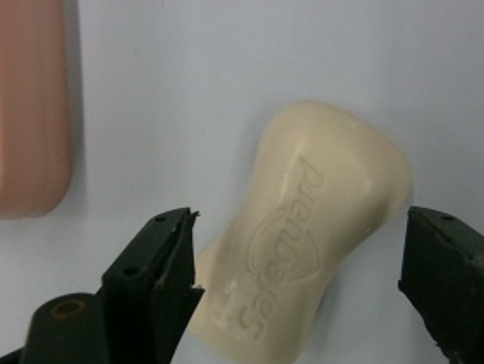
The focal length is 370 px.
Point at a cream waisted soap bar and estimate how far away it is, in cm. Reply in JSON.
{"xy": [332, 177], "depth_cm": 11.7}
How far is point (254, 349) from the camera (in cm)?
12.4
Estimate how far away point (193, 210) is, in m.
0.151
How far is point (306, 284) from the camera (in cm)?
12.2
